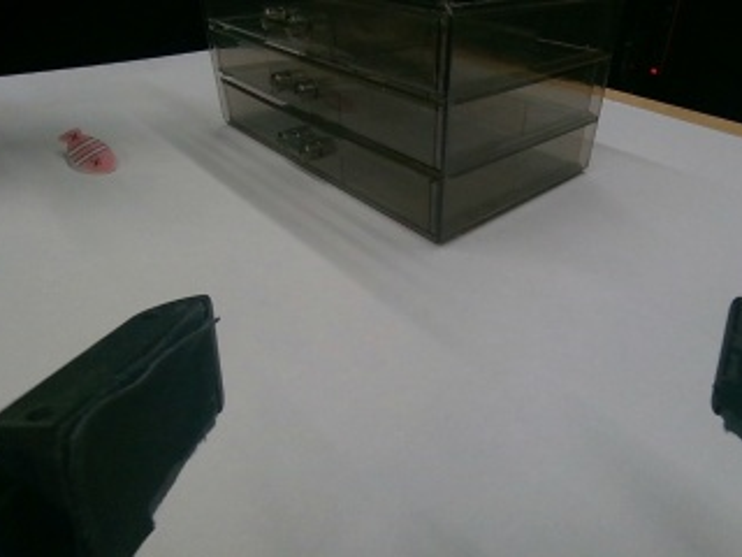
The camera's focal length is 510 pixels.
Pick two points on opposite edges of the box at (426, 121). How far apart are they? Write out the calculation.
Real size ≈ 25.7 cm
Opposite edges: (228, 121), (597, 121)
Size in the image = 597 - 228 = 369 px
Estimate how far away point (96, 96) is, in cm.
42.5
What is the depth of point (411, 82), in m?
0.218
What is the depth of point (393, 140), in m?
0.242
